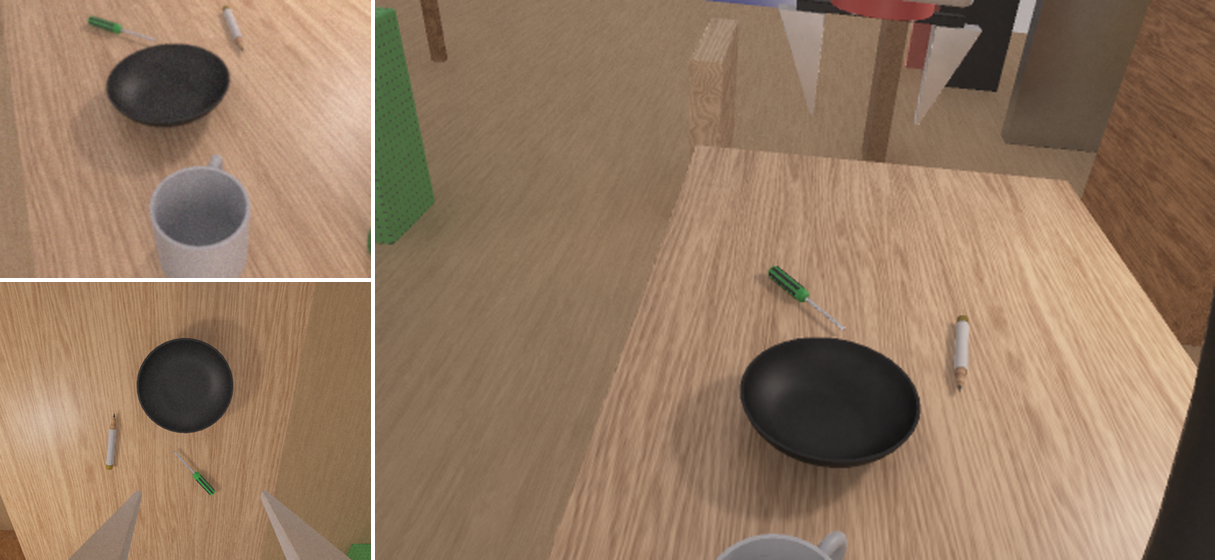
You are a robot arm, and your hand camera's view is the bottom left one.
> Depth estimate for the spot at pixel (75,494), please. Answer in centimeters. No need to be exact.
roughly 47 cm
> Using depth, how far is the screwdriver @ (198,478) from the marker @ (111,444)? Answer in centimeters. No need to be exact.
roughly 18 cm
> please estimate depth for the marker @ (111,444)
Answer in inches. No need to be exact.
roughly 16 in
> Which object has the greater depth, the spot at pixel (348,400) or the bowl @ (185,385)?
the spot at pixel (348,400)
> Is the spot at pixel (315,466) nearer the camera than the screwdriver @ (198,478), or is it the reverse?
the screwdriver @ (198,478)
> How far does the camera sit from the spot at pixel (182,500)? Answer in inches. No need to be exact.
roughly 19 in
